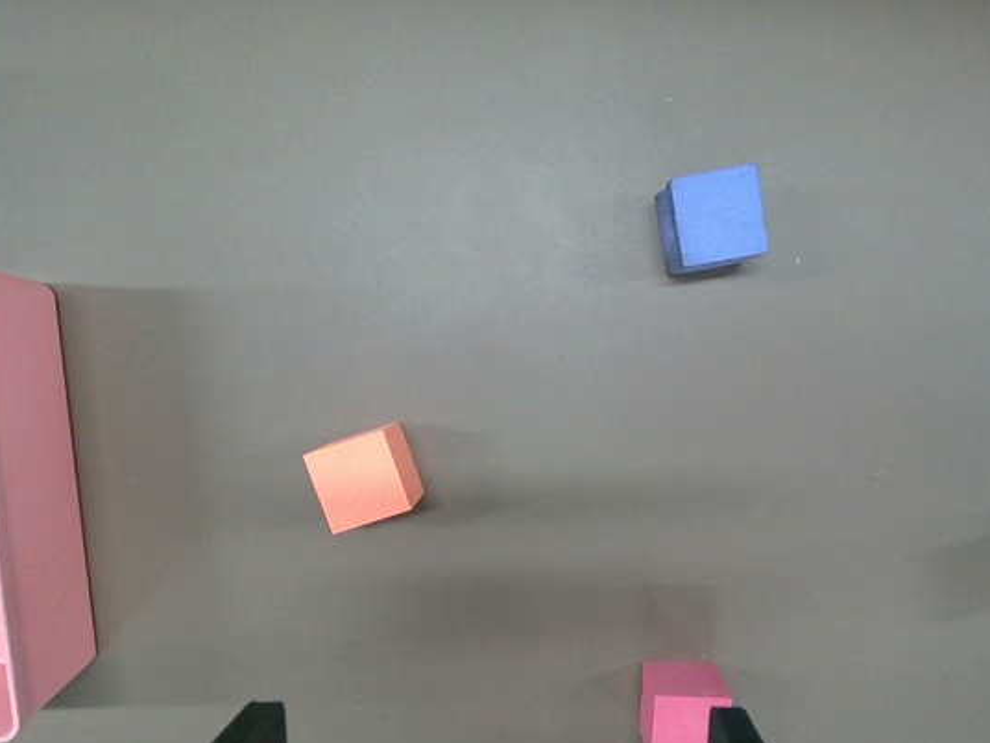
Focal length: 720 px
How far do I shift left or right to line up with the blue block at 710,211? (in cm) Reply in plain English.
The left-right offset of the blue block at 710,211 with respect to the end effector is 12.0cm to the right.
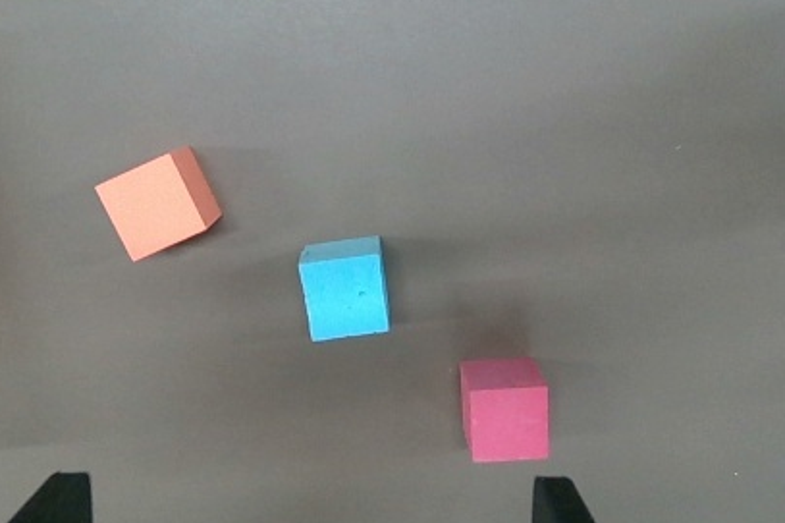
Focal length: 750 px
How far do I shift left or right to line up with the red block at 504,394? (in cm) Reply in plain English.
The left-right offset of the red block at 504,394 with respect to the end effector is 11.5cm to the right.
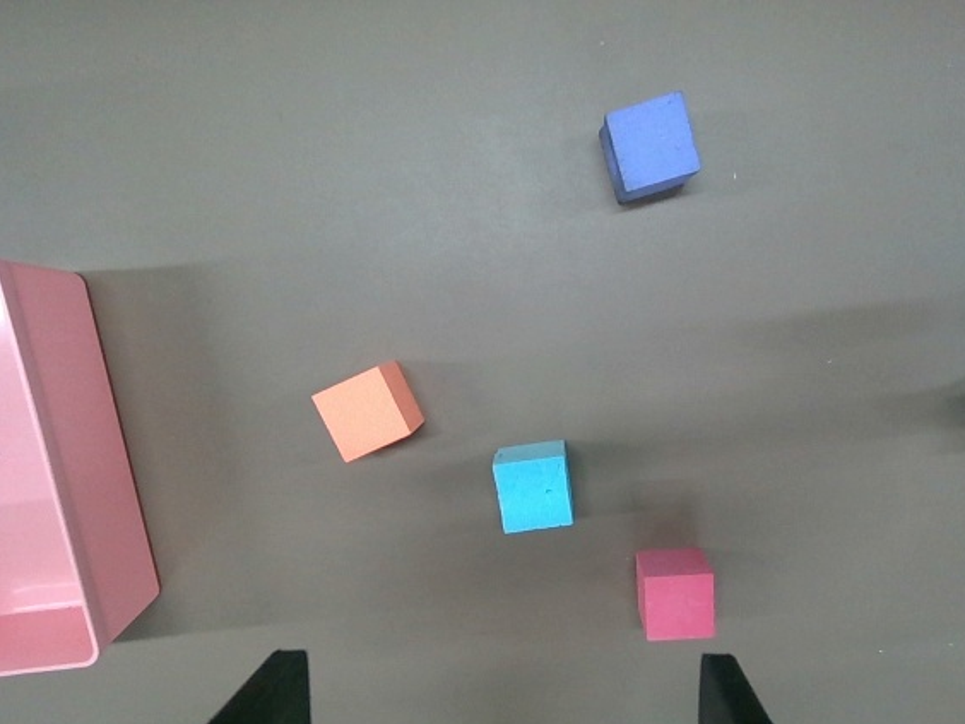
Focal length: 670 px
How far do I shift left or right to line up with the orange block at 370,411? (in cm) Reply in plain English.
The left-right offset of the orange block at 370,411 with respect to the end effector is 13.2cm to the left.
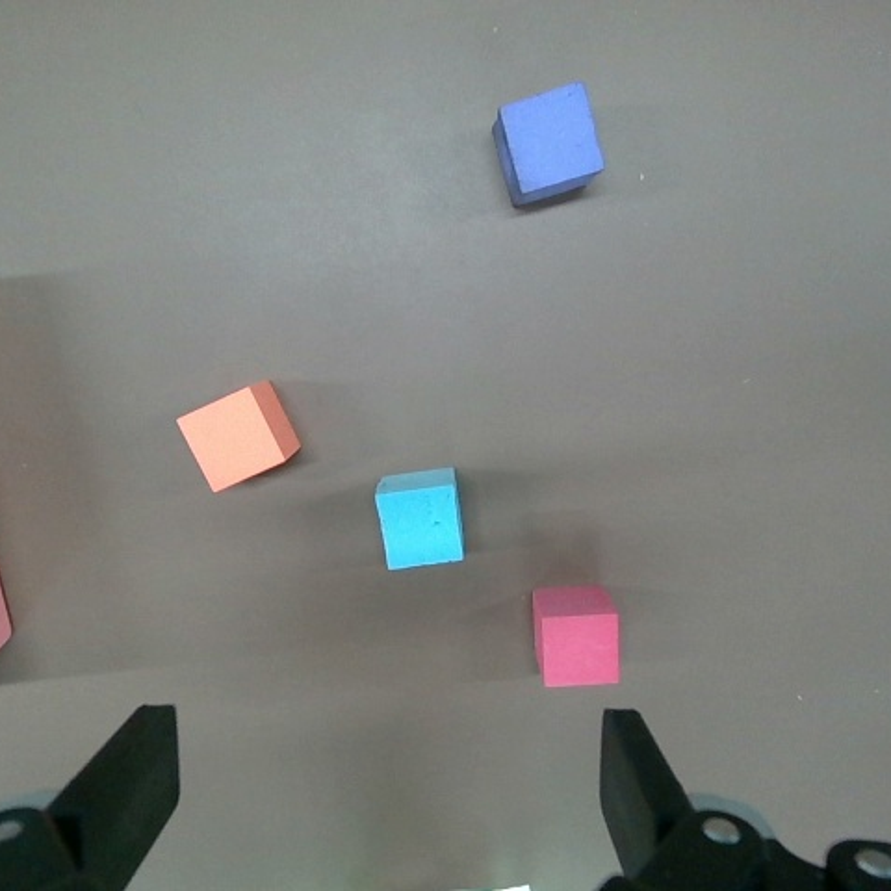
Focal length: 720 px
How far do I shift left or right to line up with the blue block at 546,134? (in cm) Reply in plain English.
The left-right offset of the blue block at 546,134 with respect to the end effector is 8.3cm to the right.
